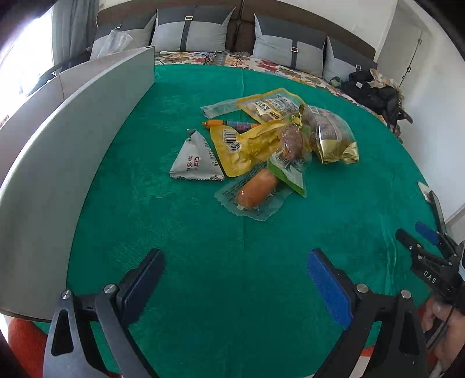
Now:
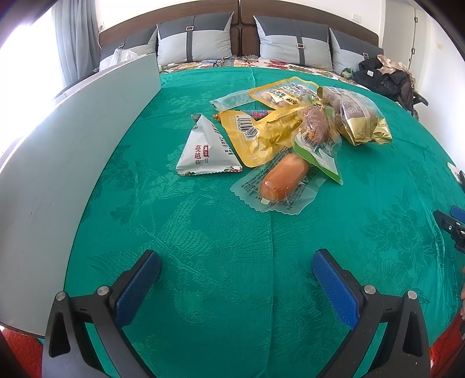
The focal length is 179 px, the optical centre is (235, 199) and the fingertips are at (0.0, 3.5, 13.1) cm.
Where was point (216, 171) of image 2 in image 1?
[203, 179]
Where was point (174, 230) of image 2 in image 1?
[167, 226]
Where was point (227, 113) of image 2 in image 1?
[216, 127]
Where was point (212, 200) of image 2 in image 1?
[199, 202]
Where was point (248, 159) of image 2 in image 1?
[229, 169]
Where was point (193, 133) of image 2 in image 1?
[186, 143]
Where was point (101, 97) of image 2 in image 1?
[102, 95]
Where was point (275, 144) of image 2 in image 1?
[253, 158]
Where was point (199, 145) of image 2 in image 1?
[191, 156]
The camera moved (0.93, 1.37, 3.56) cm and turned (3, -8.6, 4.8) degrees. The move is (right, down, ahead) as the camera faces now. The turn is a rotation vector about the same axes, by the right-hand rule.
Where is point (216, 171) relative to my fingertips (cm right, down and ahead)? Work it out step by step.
Same point in image 1: (203, 179)
Lens distortion: small
With the camera's turn undone = (203, 179) rotated by (-3, 8.6, -4.8) degrees = (229, 190)
Disparity in y = 190 - 171 = 19 px
Pixels from centre = 190 - 199 = -9 px
Depth = (focal length × move down - pixels from centre × move ahead) / disparity = (179 × 1.37 - (-9) × 3.56) / 19 = (245.23 - (-32.04)) / 19 = 277.27 / 19 = 14.6 cm
Right of the camera = (x - centre x) × depth / focal length = (216 - 235) × 14.6 / 179 = -1.5 cm
Down from the camera = (y - centre y) × depth / focal length = (171 - 199) × 14.6 / 179 = -2.3 cm
From the fingertips = (right, down, depth) - fingertips = (-1.5, -2.3, 14.6) - (0.0, 3.5, 13.1) = (-1.5, -5.8, 1.5) cm
Would closing now pinch that exact spot? no
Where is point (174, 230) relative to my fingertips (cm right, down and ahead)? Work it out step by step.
Same point in image 1: (167, 226)
Lens distortion: small
With the camera's turn undone = (167, 226) rotated by (-3, 8.6, -4.8) degrees = (199, 239)
Disparity in x = 199 - 174 = 25 px
Pixels from centre = 199 - 235 = -36 px
Depth = (focal length × move right - pixels from centre × move ahead) / disparity = (179 × 0.93 - (-36) × 3.56) / 25 = (166.47 - (-128.16)) / 25 = 294.63 / 25 = 11.8 cm
Right of the camera ≈ -4.2 cm
Down from the camera ≈ 2.1 cm
From the fingertips = (right, down, depth) - fingertips = (-4.2, 2.1, 11.8) - (0.0, 3.5, 13.1) = (-4.2, -1.4, -1.3) cm
Would closing now pinch that exact spot? maybe
